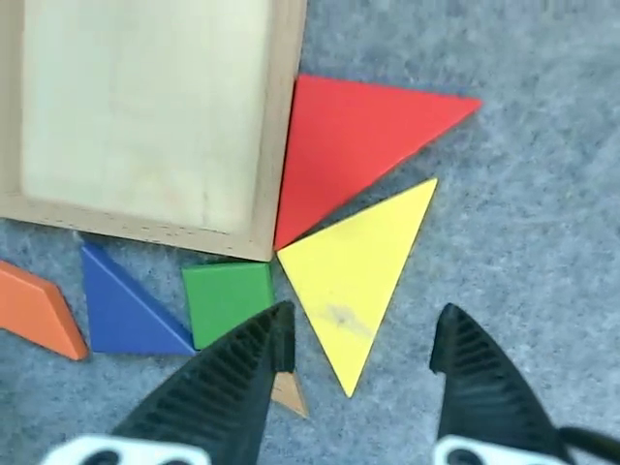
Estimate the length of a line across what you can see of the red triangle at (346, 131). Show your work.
Physical span ≈ 4.7 cm
Edge pixels: (306, 75), (379, 177)
Span in pixels = √((379 − 306)² + (177 − 75)²) = 125 px
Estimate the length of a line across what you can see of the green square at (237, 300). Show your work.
Physical span ≈ 3.6 cm
Edge pixels: (189, 309), (273, 295)
Span in pixels = √((273 − 189)² + (309 − 295)²) = 85 px
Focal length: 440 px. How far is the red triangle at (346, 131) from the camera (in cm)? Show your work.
Depth = focal length × physical span ÷ span in pixels = 440 × 4.7 ÷ 125 = 16.5 cm
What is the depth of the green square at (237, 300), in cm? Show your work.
Depth = focal length × physical span ÷ span in pixels = 440 × 3.6 ÷ 85 = 18.6 cm
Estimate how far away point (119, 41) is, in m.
0.171
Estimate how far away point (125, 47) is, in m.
0.172
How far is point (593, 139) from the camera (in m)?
0.163
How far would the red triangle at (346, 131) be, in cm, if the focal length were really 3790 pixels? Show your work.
Depth = focal length × physical span ÷ span in pixels = 3790 × 4.7 ÷ 125 = 142.5 cm
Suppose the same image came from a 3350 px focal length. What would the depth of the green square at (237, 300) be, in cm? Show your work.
Depth = focal length × physical span ÷ span in pixels = 3350 × 3.6 ÷ 85 = 141.9 cm
